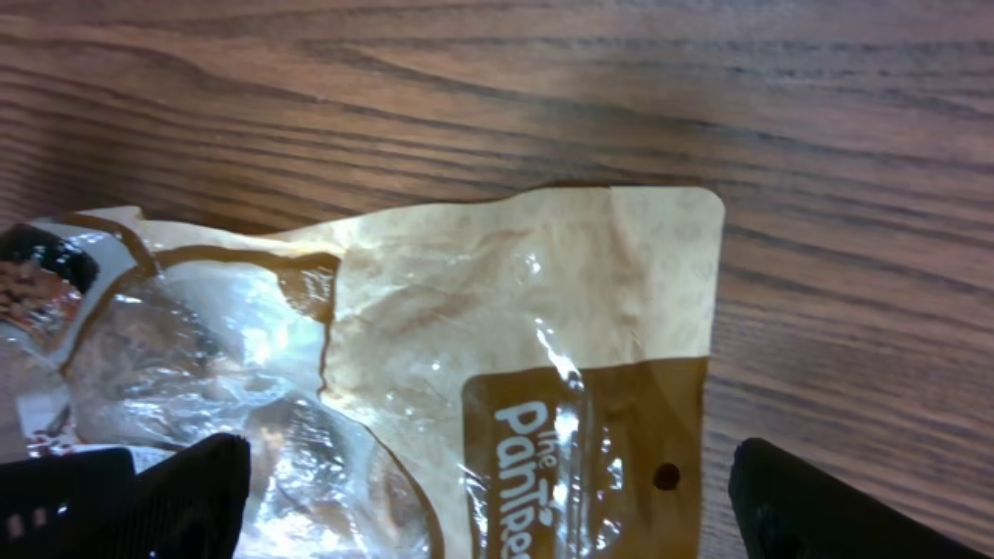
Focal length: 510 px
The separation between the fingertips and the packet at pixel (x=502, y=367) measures 4.6 centimetres.
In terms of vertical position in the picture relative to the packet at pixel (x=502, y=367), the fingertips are further down.
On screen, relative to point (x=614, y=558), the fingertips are higher.
